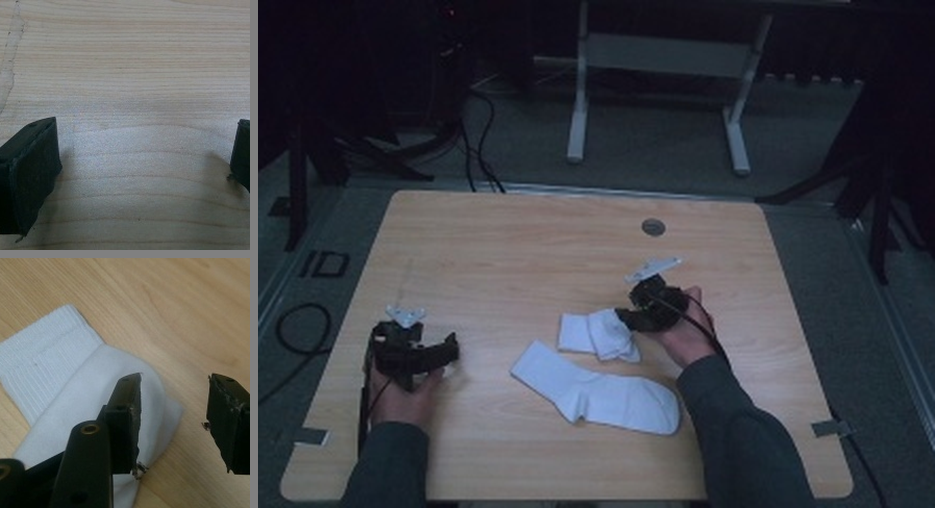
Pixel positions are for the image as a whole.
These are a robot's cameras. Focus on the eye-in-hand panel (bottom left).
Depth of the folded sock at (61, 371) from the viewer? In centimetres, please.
16.3 cm.

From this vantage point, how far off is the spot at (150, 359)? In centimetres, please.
16.3 cm.

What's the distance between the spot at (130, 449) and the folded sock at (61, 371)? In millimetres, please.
103 mm.

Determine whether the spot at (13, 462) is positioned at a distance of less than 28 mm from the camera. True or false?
False.

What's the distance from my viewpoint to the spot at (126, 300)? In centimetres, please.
18.4 cm.

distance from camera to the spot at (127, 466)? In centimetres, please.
7.6 cm.

